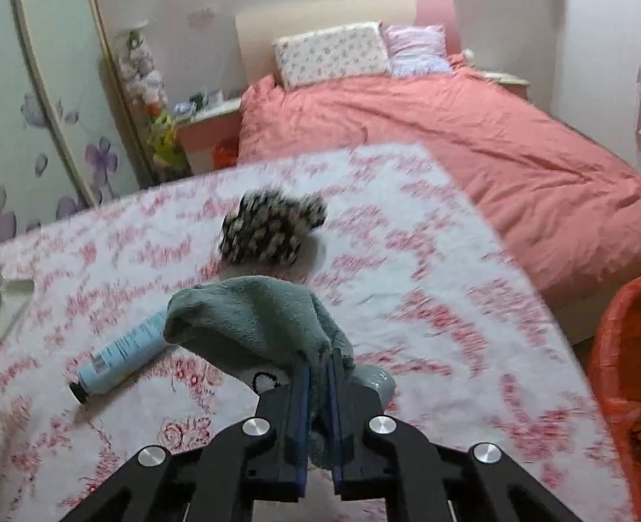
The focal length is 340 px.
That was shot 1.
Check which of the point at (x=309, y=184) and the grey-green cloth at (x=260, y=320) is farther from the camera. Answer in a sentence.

The point at (x=309, y=184) is further away.

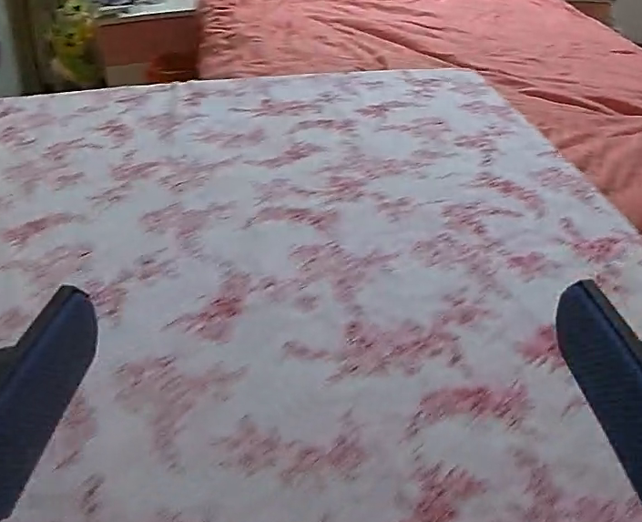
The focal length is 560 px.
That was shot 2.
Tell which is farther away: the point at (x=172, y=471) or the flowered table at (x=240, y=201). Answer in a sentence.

The flowered table at (x=240, y=201) is further away.

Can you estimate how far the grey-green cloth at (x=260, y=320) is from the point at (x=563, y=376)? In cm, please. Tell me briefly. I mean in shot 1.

17.6cm

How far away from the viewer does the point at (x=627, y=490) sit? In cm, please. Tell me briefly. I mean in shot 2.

About 22.4cm.

